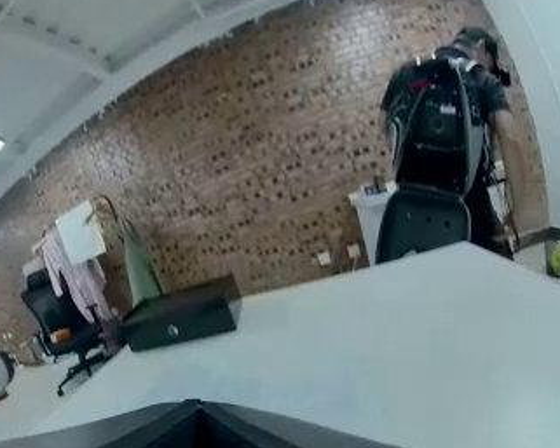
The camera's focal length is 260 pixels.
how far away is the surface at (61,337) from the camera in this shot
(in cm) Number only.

164.0

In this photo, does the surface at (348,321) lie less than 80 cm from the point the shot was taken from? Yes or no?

Yes.

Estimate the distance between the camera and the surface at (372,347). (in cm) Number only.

31.1

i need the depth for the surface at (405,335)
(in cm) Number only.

31.8

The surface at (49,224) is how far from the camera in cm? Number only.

240.3

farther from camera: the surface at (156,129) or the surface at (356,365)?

surface at (156,129)

